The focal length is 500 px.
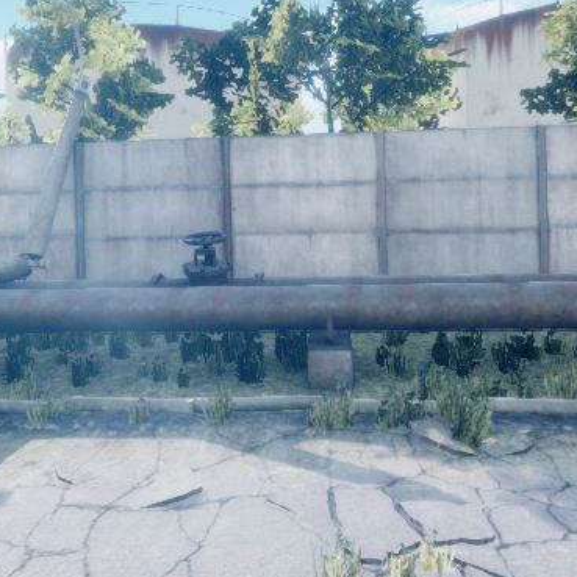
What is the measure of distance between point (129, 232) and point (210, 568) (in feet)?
23.7

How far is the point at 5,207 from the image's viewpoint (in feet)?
31.9

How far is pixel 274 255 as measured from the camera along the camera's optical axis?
9.47 m

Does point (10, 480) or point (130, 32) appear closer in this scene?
point (10, 480)

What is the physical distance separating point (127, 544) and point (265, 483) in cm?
118

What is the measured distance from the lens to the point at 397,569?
333 centimetres

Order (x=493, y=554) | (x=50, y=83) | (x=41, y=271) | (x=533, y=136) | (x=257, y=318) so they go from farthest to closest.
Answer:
(x=50, y=83) → (x=41, y=271) → (x=533, y=136) → (x=257, y=318) → (x=493, y=554)

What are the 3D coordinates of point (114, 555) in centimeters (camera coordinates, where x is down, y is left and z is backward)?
(175, 117, -368)

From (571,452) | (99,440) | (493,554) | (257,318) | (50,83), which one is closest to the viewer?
(493,554)

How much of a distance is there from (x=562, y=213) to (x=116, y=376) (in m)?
8.04

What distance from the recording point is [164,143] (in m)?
9.31

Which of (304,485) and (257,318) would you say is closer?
(304,485)

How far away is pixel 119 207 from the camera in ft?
31.4

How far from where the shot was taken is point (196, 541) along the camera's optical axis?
3805 millimetres

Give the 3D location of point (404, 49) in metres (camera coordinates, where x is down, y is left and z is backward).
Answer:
(-6.63, -3.19, -12.93)

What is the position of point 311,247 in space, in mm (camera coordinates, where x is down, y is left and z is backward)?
(-829, -441, -9400)

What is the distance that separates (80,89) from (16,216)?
281 centimetres

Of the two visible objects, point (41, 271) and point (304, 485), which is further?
point (41, 271)

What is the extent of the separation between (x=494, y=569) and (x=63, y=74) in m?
15.8

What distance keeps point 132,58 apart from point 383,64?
8282mm

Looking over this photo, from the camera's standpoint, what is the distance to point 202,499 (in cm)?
431

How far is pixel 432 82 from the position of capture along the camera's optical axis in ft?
43.0

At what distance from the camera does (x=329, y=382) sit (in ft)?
21.8
